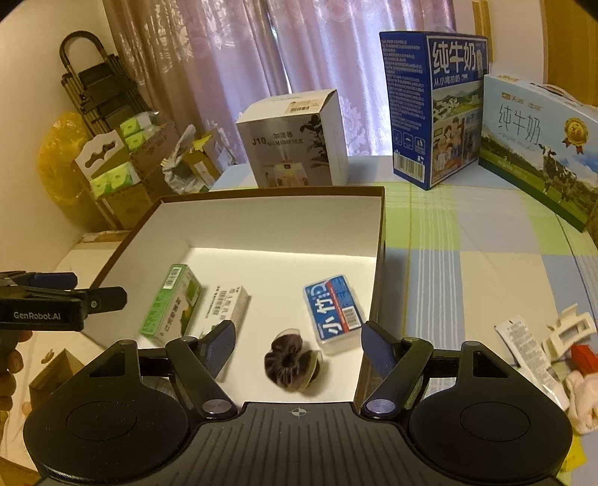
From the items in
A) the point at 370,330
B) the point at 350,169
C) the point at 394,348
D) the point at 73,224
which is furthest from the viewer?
the point at 73,224

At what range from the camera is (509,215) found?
0.35m

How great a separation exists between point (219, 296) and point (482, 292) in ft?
1.08

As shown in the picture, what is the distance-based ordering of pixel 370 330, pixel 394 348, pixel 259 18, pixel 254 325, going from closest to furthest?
pixel 394 348 < pixel 370 330 < pixel 254 325 < pixel 259 18

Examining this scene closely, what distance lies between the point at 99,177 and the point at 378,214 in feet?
3.46

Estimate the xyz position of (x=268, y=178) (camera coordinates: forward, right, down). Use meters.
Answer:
(0.428, -0.052, -0.124)

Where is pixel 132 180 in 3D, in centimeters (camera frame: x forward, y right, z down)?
(82.9, -59.5, -26.9)

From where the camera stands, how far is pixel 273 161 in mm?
399

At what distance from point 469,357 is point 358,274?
0.906ft

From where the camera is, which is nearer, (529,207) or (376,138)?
(529,207)

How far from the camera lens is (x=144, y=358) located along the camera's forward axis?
0.08 meters

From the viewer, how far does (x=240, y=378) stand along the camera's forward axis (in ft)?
0.94

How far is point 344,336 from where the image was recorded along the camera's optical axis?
27.4cm

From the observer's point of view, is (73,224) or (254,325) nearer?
(254,325)

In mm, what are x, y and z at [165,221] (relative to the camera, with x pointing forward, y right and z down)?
(397, -212, -56)

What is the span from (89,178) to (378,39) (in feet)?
4.34

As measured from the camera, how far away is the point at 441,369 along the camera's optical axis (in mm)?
79

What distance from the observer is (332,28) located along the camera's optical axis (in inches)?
32.24

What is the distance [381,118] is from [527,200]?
2.920 feet

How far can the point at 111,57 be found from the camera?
954 mm

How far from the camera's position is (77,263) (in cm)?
103.7

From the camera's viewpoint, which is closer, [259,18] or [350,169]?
[350,169]

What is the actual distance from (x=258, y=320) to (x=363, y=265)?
0.490 ft
